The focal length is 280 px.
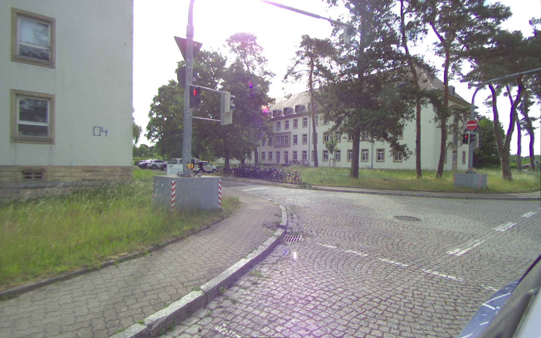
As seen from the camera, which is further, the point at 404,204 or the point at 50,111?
the point at 50,111

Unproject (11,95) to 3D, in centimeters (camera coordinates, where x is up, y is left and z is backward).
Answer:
(296, 1117, -1227)

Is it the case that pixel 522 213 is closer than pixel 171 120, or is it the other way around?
pixel 522 213

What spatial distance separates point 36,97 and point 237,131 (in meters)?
20.1

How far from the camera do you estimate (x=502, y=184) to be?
1869 cm

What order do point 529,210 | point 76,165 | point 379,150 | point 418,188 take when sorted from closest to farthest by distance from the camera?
point 529,210 → point 76,165 → point 418,188 → point 379,150

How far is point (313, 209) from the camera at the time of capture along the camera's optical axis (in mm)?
9476

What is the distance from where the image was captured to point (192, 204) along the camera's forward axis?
7165 mm

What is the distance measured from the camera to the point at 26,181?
12.8 metres

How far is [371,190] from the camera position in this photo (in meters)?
15.5

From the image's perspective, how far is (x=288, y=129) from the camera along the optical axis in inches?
2539

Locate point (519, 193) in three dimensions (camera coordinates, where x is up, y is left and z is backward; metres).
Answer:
(-1.48, -13.93, -15.45)

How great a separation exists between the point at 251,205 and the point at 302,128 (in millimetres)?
53034

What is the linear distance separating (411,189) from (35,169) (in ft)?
63.7

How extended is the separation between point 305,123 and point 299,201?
50.6 metres

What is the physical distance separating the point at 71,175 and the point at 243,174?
1501 cm

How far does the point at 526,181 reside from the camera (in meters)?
19.5

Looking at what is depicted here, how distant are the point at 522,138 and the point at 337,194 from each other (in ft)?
95.2

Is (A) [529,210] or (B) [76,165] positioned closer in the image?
(A) [529,210]

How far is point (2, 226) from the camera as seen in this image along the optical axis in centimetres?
440

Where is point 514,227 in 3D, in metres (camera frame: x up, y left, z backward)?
(-1.44, -6.01, -6.78)

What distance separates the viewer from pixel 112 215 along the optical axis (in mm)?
5715

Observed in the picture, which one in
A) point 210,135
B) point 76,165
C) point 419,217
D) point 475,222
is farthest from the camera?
point 210,135
